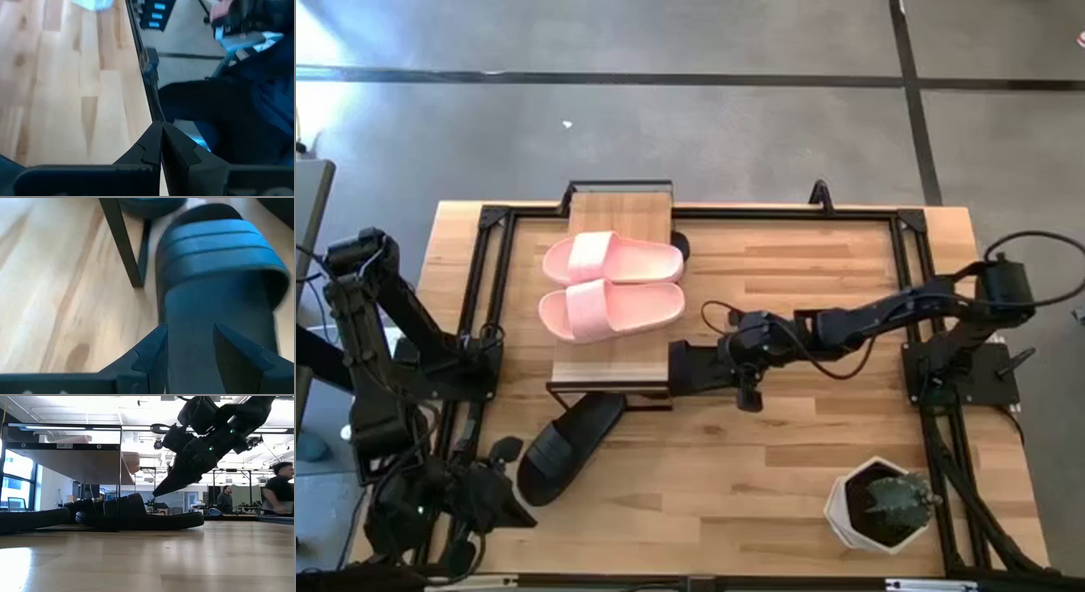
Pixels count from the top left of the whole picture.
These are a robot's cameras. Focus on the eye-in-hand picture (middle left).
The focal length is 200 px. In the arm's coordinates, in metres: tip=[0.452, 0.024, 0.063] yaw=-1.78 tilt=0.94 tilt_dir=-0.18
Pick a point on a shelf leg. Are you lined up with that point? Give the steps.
Shelf leg: pixel (121, 235)
Where the gripper would land if it went straight down: (189, 358)
Gap right in the picture ≈ -0.047 m
Gap up in the picture ≈ 0.067 m
Picture right, in the arm's axes = (cos(yaw), sin(yaw)) = (cos(-1.78), sin(-1.78)) = (-0.208, -0.978)
Picture up, in the arm's axes = (-sin(yaw), cos(yaw)) = (0.978, -0.208)
Move = gap right × picture right + gap up × picture up = -0.047 × (-0.208, -0.978) + 0.067 × (0.978, -0.208) = (0.075, 0.032) m
New position = tip + move = (0.452, 0.024) + (0.075, 0.032) = (0.527, 0.056) m
Length of the move = √(0.075² + 0.032²) = 0.082 m
Lined up (within 0.02 m)? 0.082 ≥ 0.02, so no
